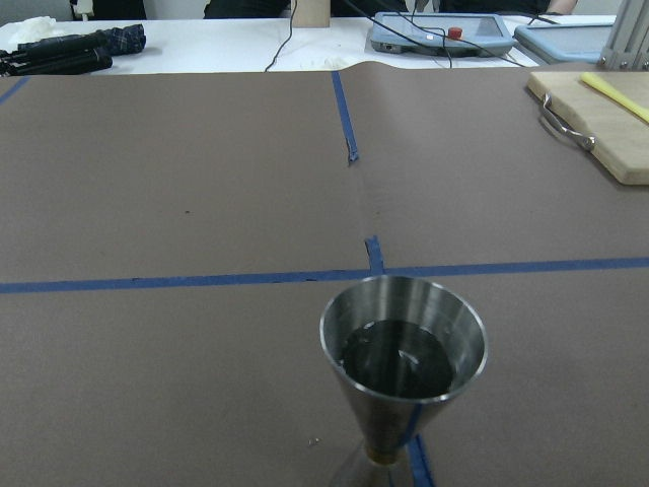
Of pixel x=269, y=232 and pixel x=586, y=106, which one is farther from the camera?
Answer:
pixel x=586, y=106
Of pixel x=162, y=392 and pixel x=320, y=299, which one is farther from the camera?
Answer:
pixel x=320, y=299
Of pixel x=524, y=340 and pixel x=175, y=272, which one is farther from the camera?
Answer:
pixel x=175, y=272
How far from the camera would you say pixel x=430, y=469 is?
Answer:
22.0 centimetres
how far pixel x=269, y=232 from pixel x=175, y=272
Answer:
7.3 centimetres
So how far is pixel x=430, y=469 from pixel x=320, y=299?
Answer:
11.8 centimetres
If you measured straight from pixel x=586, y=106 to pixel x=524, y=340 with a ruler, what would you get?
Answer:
32.0 centimetres
